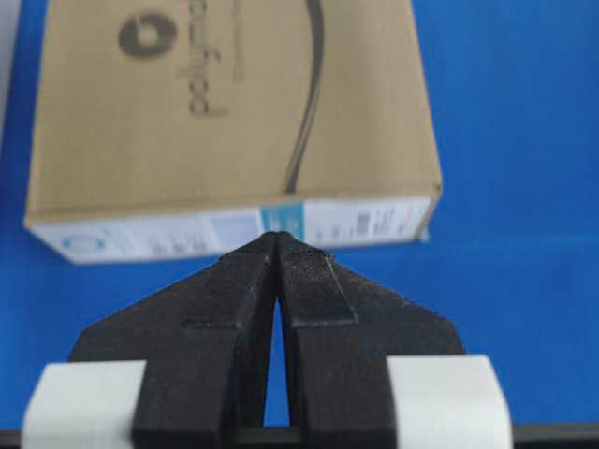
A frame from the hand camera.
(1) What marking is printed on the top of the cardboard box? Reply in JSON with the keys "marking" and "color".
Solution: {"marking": "a round logo with lettering beside it", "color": "dark gray"}
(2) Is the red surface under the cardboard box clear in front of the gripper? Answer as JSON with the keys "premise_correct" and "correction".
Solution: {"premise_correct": false, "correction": "The surface under the box is blue, not red."}
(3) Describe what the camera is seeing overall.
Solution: A brown cardboard box with white sides rests on a bright blue surface. The dark gripper fingers, with white parts on either side, reach in from the bottom of the view. The picture is somewhat blurry.
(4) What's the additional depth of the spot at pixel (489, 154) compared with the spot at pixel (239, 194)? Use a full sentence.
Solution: The depth offset of the spot at pixel (489, 154) relative to the spot at pixel (239, 194) is 6.9 cm.
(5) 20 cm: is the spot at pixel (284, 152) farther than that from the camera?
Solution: Yes.
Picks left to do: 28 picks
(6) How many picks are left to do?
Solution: 28 picks
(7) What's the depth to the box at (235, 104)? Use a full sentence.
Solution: Seen from the camera, the box at (235, 104) lies at a depth of 29.6 cm.
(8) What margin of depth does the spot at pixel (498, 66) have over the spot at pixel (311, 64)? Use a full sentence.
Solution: The spot at pixel (498, 66) is more remote from the camera than the spot at pixel (311, 64) by 6.8 cm.
